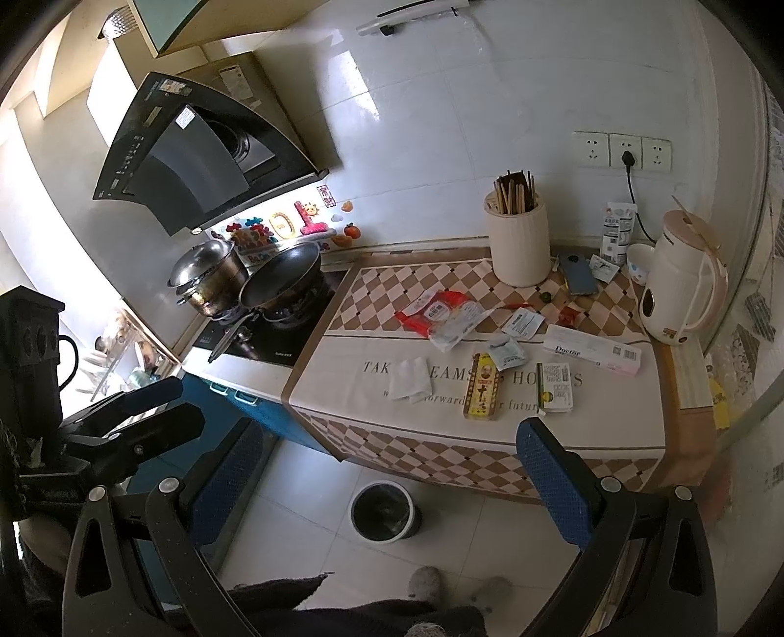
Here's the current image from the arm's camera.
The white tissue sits 0.631m from the camera.
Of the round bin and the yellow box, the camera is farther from the round bin.
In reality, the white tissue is 0.089m wide.
